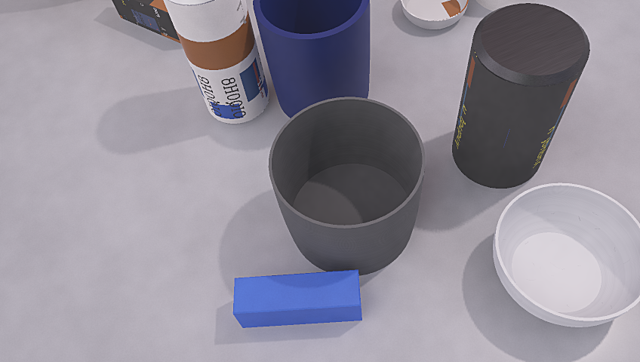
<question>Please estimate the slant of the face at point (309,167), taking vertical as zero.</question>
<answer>about 4 degrees</answer>
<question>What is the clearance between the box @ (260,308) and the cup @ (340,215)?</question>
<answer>about 0.006 m</answer>
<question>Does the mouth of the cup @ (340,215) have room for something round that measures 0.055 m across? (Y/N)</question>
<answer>Y</answer>
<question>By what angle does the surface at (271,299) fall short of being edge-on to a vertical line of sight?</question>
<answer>about 90 degrees</answer>
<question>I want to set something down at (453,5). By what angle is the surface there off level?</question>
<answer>about 0 degrees</answer>
